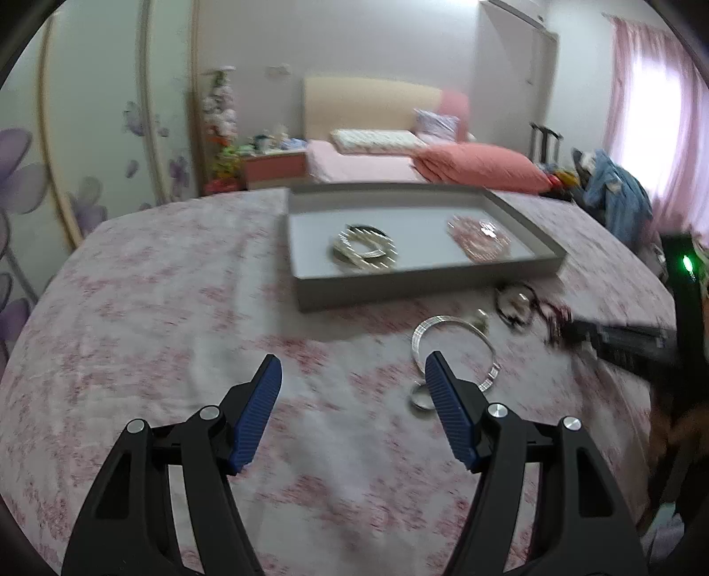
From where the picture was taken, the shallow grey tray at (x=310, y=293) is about 21 cm away.
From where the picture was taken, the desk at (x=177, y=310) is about 21 cm away.
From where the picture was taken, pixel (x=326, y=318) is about 22 cm away.
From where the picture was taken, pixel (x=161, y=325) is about 20 cm away.
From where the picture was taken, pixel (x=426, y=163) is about 145 cm away.
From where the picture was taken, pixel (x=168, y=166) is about 125 cm away.
